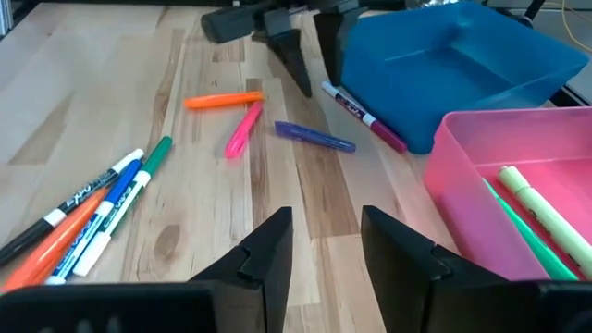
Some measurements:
Suppose the orange marker seen at (x=31, y=274) and the purple-capped marker seen at (x=289, y=129) swapped spots. In the image, which side of the orange marker seen at (x=31, y=274) would the purple-capped marker seen at (x=289, y=129) then be on: right or left?
left
To put a marker next to the orange marker seen at (x=31, y=274) on the side nearest the pink marker seen at (x=237, y=143), should it go on the right or left of the orange marker seen at (x=31, y=274) in the photo?
right
To bring the purple-capped marker seen at (x=289, y=129) toward the blue marker seen at (x=62, y=271), should the gripper drag it rightward in the image?
no
If an editor dragged the two together until they overlapped, respecting occlusion by depth, which of the blue marker seen at (x=62, y=271) or the purple-capped marker seen at (x=289, y=129) would get covered?
the purple-capped marker
Turn the image a quarter turn anticlockwise: which of the purple-capped marker seen at (x=289, y=129) or the blue marker seen at (x=62, y=271) is then nearer the left-hand edge?
the purple-capped marker
